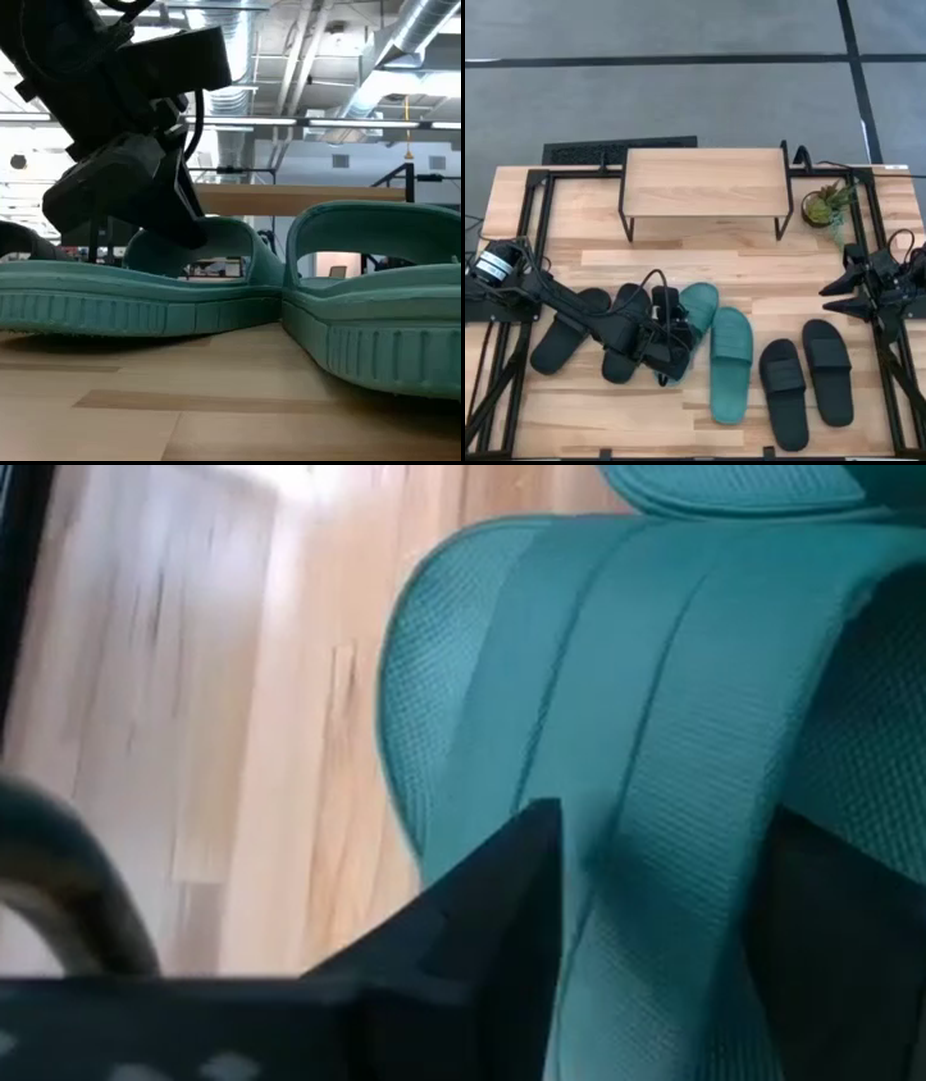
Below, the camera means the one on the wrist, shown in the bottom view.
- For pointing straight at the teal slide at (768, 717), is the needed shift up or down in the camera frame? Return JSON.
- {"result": "up"}
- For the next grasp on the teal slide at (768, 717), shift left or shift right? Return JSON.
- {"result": "right"}
